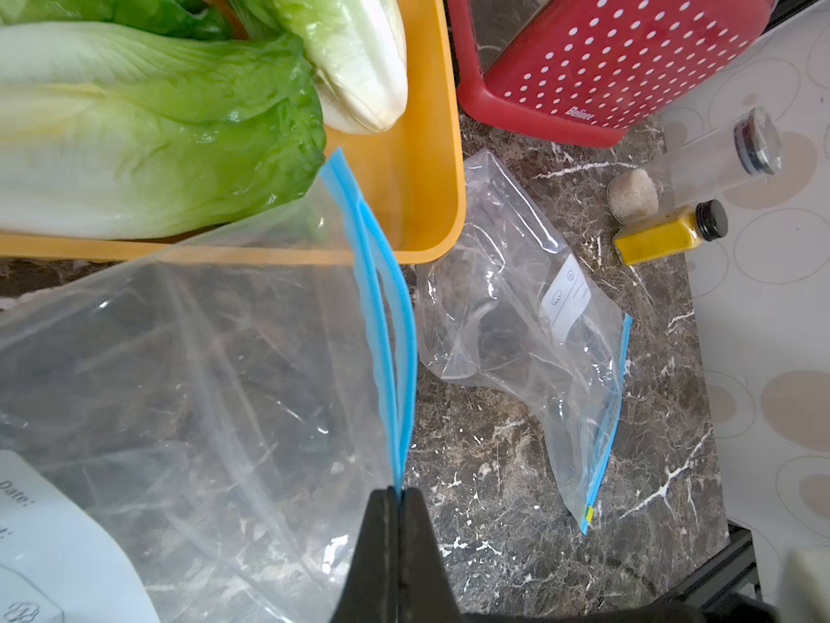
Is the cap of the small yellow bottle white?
No, it's black
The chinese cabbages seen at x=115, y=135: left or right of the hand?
left
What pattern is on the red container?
White dots
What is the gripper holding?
The edge of a clear zipper bag
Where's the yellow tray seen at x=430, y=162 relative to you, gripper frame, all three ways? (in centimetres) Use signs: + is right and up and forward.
(+3, +6, +25)
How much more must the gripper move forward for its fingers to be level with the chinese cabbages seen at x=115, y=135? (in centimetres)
10
